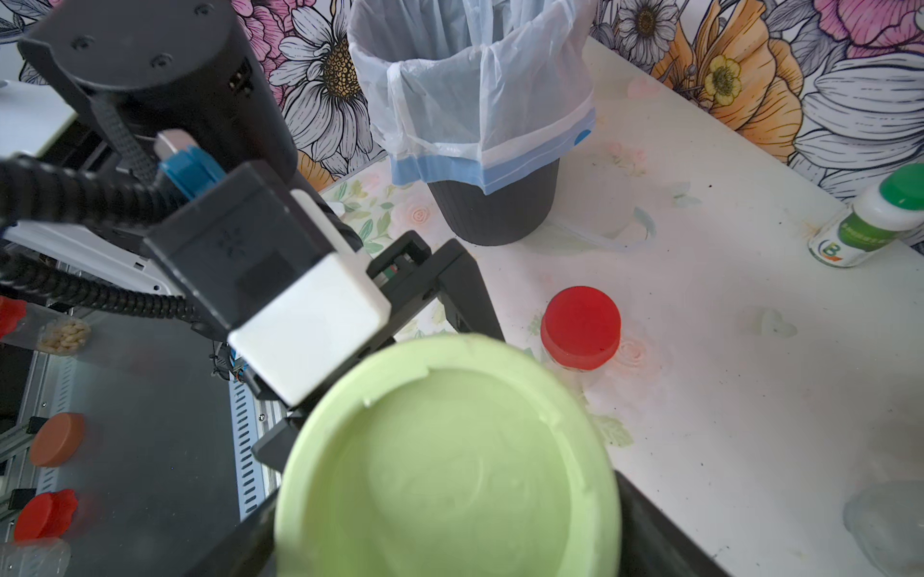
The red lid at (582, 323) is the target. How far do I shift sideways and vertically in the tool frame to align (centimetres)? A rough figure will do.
Right: 12 cm, down: 6 cm
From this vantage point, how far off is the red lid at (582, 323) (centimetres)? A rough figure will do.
29 cm
